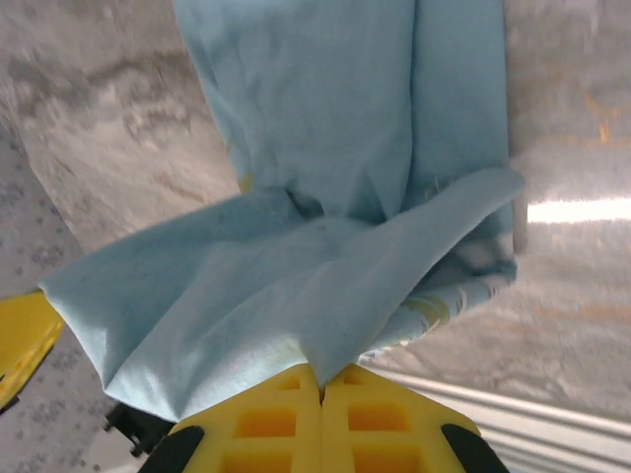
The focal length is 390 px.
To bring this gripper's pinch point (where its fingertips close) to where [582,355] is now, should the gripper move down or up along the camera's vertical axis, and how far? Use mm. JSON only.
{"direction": "down", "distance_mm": 41}

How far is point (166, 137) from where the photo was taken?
1.192 feet

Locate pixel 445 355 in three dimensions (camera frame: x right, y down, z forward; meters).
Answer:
(0.105, 0.097, 0.313)

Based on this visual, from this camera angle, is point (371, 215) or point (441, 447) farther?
point (371, 215)

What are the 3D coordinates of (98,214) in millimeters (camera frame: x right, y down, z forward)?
(-303, -31, 530)

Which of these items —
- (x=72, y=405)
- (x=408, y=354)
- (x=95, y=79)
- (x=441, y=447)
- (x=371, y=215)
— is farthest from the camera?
(x=72, y=405)

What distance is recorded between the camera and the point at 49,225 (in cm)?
64.5

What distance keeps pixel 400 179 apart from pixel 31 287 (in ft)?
2.16

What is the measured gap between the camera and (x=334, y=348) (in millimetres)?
93

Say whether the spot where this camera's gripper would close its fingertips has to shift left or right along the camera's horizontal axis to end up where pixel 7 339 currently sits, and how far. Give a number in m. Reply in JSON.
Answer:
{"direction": "left", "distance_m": 0.139}

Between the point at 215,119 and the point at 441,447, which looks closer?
the point at 441,447

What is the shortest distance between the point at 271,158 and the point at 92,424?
0.68 m

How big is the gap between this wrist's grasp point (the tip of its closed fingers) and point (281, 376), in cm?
1.4

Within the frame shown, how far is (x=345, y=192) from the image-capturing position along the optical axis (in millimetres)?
257

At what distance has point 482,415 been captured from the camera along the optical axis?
0.33 metres

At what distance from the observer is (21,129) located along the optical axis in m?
0.52

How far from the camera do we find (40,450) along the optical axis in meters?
0.62

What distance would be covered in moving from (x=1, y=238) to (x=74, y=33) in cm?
40.2

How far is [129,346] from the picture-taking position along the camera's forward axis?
180 mm

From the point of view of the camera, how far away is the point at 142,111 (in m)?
0.36

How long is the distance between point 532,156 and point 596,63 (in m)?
0.05

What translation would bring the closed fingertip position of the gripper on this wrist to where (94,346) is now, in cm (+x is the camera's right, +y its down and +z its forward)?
(-10.6, 1.6, 8.7)

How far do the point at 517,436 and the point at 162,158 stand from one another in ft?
1.34

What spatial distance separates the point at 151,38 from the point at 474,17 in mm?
251

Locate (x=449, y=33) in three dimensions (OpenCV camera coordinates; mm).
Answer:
(67, -103, 194)

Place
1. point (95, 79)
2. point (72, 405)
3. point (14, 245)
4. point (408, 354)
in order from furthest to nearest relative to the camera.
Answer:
point (72, 405)
point (14, 245)
point (95, 79)
point (408, 354)

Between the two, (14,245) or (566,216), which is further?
(14,245)
